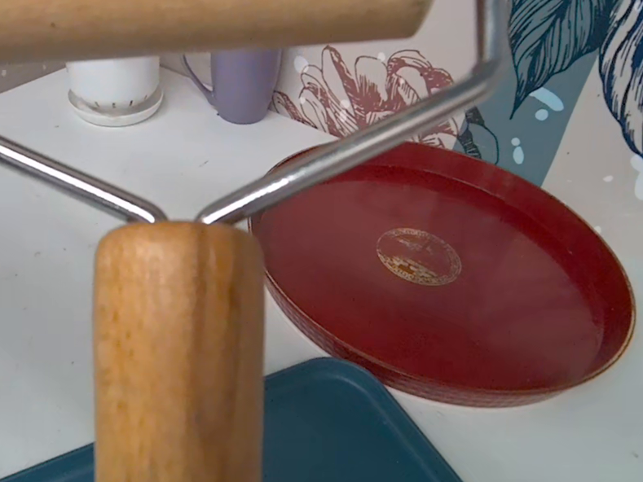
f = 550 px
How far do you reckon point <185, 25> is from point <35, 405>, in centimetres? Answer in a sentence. The actual distance between point <185, 25> and point <35, 405> is close to 32.0 cm.
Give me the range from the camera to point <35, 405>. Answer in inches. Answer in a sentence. From the lens, point <35, 405> is about 13.0 in away.
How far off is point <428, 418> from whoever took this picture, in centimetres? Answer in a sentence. Point <428, 418> is at a depth of 39.8 cm.
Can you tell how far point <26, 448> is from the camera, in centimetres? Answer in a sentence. The depth of point <26, 448> is 30.9 cm.
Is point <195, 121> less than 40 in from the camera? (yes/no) Yes.
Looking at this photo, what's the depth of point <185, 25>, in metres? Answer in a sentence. Along the camera's viewing axis, point <185, 25> is 0.091 m out.
